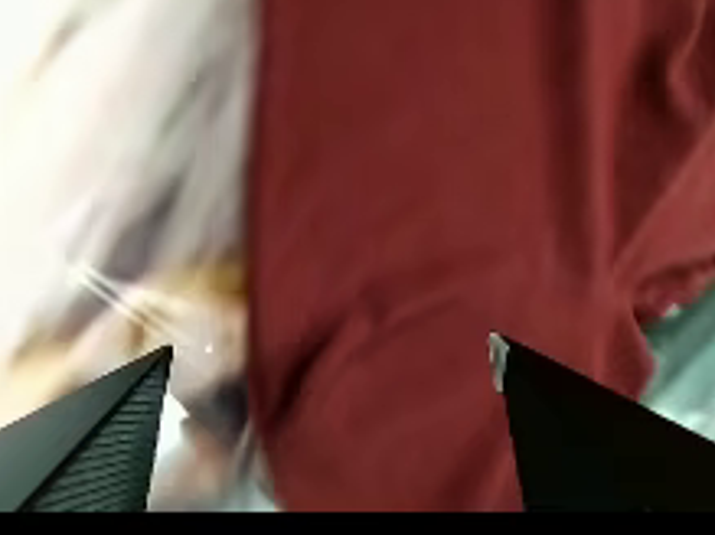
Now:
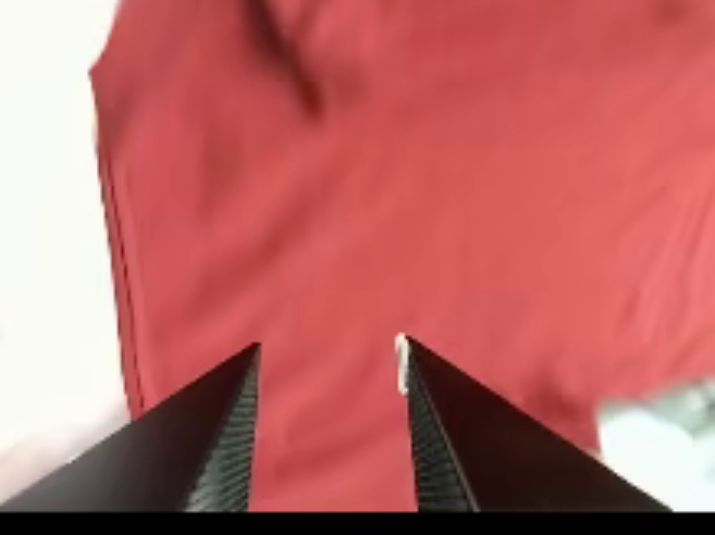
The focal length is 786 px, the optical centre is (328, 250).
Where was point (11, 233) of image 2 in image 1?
out of view
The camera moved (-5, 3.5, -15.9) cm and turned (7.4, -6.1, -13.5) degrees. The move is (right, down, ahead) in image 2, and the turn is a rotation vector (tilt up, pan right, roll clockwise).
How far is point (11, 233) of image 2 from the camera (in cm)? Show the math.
In image 1: out of view, so can't triangulate
Depth by eye ≈ 27.9 cm
